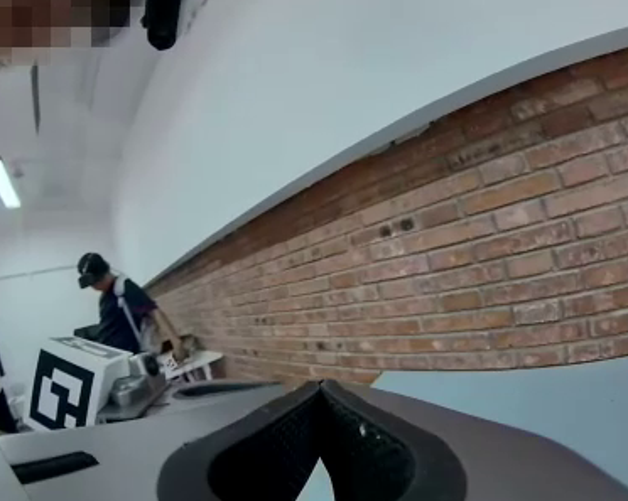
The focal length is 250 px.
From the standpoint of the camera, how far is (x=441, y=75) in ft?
1.45

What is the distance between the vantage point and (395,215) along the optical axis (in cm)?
69.8

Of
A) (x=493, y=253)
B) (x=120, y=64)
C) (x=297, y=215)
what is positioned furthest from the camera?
(x=120, y=64)

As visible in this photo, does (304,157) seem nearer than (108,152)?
Yes

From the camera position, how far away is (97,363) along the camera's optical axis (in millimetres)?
121

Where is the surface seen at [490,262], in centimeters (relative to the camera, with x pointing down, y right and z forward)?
(2.6, 42.5, 54.4)

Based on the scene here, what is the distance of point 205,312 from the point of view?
1653mm

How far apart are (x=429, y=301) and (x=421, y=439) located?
2.194ft

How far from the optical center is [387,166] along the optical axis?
2.278ft

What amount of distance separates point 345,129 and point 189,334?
6.505ft

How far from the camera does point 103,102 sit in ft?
6.03

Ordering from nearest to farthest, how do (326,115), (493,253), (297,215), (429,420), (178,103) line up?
1. (429,420)
2. (493,253)
3. (326,115)
4. (297,215)
5. (178,103)

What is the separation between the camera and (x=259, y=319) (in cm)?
121.7

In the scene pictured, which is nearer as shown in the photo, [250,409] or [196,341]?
[250,409]

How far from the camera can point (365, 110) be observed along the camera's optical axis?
1.877ft

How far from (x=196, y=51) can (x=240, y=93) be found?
64.4 cm

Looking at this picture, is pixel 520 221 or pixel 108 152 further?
pixel 108 152

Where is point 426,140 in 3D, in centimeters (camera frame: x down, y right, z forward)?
(-29.0, 29.2, 61.2)

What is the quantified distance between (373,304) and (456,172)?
1.472 ft

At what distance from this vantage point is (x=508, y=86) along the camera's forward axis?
0.42 meters

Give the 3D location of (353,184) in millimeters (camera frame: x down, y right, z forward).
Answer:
(-205, 122, 775)

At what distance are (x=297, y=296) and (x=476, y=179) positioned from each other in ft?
2.42

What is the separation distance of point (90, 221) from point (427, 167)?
14.856ft
